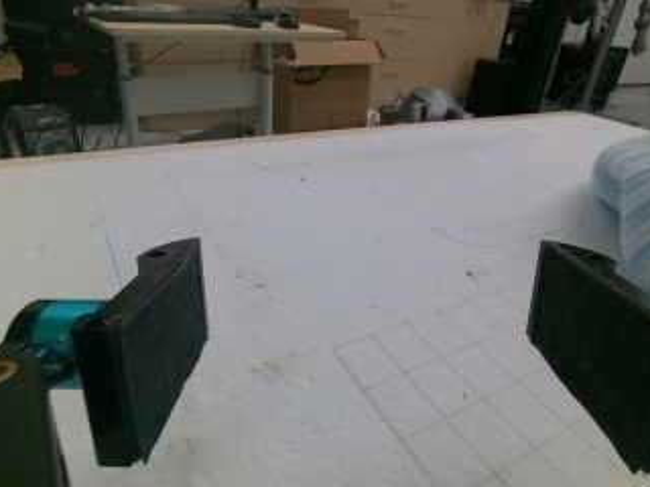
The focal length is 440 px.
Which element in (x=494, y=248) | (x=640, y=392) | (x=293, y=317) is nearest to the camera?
(x=640, y=392)

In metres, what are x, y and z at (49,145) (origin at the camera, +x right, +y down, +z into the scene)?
(-0.895, -0.320, 1.425)

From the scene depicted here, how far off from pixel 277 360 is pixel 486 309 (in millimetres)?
108

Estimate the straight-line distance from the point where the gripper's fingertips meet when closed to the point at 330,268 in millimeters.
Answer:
126

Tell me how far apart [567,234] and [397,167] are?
0.15m

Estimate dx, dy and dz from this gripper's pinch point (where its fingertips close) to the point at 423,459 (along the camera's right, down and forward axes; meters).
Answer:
(0.023, 0.064, 0.032)

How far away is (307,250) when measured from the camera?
0.26 m

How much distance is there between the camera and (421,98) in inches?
102.16

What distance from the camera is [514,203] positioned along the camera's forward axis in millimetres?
333

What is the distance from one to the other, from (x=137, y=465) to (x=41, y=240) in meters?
0.16

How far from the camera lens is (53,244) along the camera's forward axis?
241 mm

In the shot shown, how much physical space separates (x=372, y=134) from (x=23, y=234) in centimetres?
32.9

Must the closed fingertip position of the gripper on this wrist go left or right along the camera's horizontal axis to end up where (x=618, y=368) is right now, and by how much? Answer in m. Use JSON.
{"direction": "right", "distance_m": 0.039}

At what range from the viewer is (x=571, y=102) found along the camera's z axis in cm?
336.8

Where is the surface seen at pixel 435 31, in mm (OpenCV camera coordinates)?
(725, -1391, 2877)

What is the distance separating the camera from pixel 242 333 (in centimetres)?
19.1

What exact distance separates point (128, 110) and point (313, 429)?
1799mm

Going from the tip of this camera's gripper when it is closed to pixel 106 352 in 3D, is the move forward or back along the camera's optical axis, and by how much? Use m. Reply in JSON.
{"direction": "back", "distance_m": 0.051}

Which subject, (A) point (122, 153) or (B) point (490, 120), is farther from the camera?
(B) point (490, 120)

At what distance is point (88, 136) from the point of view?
6.733ft

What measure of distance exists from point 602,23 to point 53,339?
3840mm

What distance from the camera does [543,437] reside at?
0.512 feet

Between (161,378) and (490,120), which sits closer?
(161,378)

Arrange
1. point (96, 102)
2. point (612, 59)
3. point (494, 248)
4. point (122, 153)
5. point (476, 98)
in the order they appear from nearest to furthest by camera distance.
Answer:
point (494, 248)
point (122, 153)
point (96, 102)
point (476, 98)
point (612, 59)

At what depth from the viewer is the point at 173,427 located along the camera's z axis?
0.490ft

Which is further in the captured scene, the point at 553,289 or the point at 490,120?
the point at 490,120

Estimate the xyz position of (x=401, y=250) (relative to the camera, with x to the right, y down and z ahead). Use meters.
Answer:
(0.045, 0.004, 0.262)
